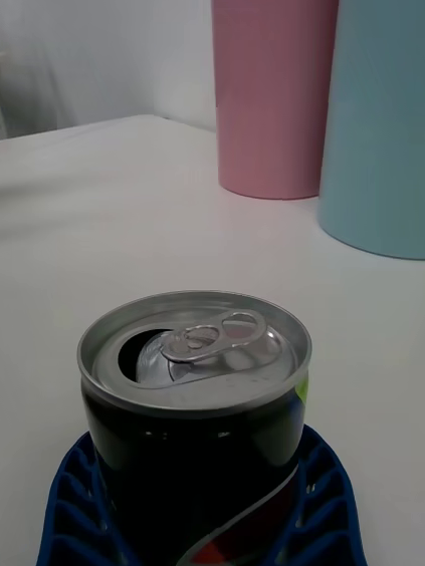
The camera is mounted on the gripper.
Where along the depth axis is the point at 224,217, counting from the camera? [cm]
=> 41.8 cm.
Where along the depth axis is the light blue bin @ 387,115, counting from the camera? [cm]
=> 28.9 cm.
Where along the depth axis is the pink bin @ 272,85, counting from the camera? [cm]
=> 38.6 cm.
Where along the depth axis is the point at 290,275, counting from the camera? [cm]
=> 32.0 cm.
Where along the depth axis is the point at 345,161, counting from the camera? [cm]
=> 33.2 cm.
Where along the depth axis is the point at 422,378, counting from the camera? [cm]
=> 22.5 cm.
